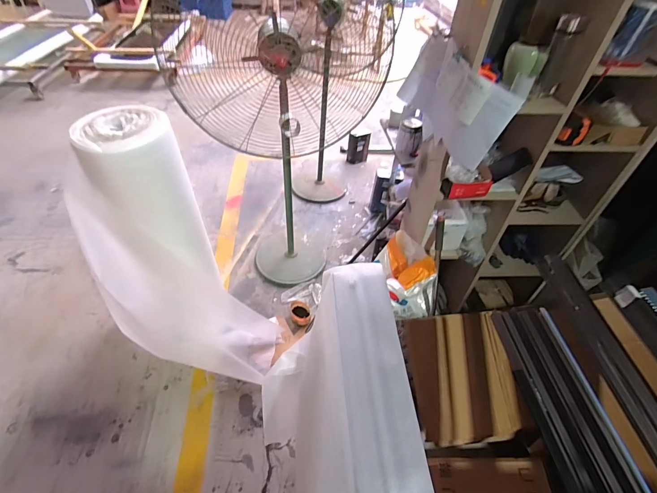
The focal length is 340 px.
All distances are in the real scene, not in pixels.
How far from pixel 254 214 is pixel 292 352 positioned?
1760 millimetres

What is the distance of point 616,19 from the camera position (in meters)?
0.800

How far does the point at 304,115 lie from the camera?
4.641ft

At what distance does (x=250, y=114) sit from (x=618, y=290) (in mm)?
1293

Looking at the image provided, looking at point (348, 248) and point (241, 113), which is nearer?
point (241, 113)

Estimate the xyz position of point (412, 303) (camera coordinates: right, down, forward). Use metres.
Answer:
(0.350, 0.238, 1.427)

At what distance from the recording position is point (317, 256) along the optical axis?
82.90 inches

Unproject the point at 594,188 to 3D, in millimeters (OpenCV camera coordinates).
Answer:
(940, -207, 1214)

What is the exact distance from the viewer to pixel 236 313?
1578 mm

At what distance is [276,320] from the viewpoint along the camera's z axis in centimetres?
179.6

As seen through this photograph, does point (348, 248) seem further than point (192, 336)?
Yes

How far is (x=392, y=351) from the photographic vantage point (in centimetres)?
69.7

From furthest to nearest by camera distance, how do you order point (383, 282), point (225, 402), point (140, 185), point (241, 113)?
point (225, 402) → point (241, 113) → point (140, 185) → point (383, 282)

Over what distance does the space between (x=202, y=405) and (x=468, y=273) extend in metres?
1.370

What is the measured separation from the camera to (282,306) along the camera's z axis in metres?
1.870

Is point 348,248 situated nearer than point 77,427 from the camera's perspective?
No

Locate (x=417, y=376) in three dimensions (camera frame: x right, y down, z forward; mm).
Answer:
(328, 480, 1265)

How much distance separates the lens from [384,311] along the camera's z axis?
754mm

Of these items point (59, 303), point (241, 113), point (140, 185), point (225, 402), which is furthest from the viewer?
point (59, 303)

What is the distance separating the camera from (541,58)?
3.149 feet

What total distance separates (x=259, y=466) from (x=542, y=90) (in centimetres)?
164.0

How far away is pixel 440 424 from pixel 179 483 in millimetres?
1010

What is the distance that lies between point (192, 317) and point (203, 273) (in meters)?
0.216
